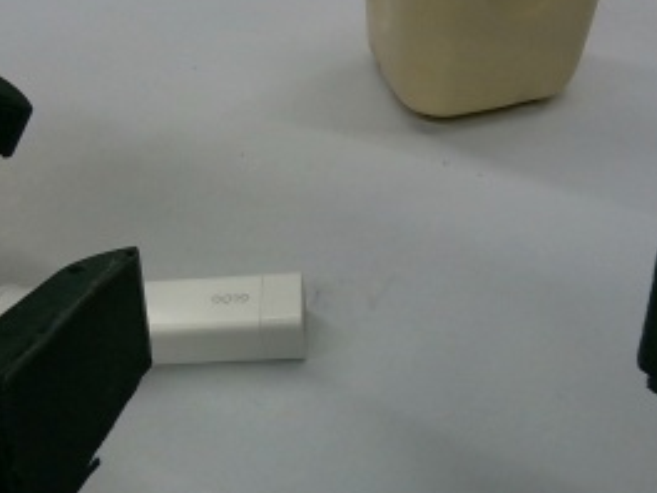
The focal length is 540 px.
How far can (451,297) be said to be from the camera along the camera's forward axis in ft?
0.563

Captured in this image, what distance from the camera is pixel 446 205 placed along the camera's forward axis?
0.200 m

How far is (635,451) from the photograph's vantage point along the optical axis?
0.443 feet

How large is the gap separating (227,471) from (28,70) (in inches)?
10.30

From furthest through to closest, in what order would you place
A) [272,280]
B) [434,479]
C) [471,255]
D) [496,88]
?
[496,88], [471,255], [272,280], [434,479]

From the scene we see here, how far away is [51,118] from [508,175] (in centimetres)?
21.5

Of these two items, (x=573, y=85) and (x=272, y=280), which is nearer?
(x=272, y=280)

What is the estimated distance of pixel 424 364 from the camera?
157 mm

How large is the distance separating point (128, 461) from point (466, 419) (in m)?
0.090

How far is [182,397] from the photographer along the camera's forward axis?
15.7 centimetres

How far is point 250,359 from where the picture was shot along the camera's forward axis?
163 mm

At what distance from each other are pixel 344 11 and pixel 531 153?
0.527 ft

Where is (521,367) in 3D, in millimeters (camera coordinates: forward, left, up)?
(153, -55, -34)

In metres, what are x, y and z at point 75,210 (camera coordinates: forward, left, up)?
(0.216, 0.100, 0.014)

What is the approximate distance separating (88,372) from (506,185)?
0.172 m

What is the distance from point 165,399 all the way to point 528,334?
10.8 centimetres

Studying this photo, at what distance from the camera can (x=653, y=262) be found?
174 mm

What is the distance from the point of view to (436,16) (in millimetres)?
194

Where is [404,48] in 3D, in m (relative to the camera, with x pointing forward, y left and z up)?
(0.214, -0.031, 0.080)

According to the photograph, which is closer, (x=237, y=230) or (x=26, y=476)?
(x=26, y=476)

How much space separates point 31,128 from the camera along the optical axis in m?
0.259

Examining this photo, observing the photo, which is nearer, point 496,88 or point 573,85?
point 496,88

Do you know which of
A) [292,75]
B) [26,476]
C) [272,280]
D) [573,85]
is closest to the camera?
[26,476]
